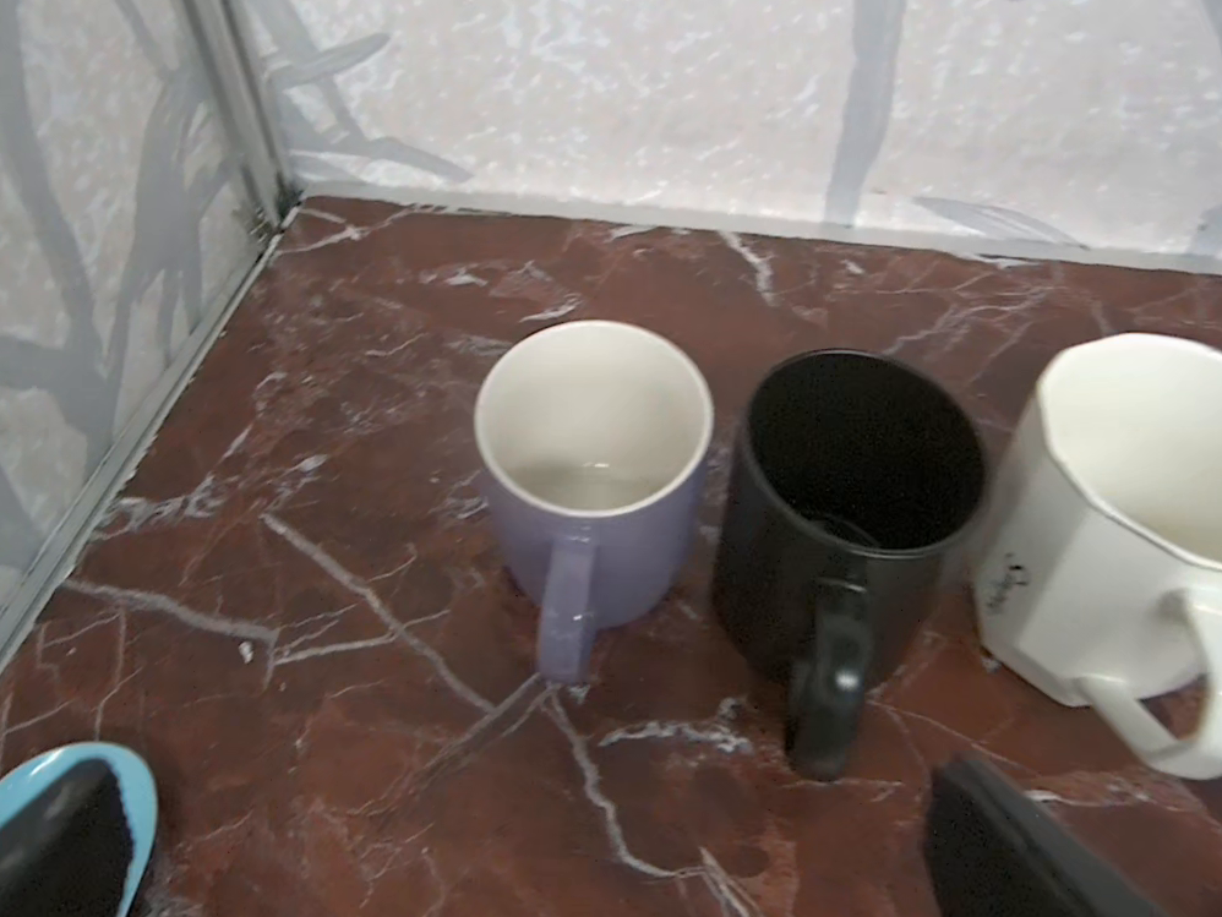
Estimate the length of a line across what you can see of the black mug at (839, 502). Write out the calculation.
Physical size ≈ 12.0 cm
Endpoints: (756, 668), (909, 366)
Size in pixels = √((909 - 756)² + (668 - 366)²) = 339 px
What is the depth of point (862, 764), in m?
0.296
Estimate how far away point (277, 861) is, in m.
0.289
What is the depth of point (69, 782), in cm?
8.7
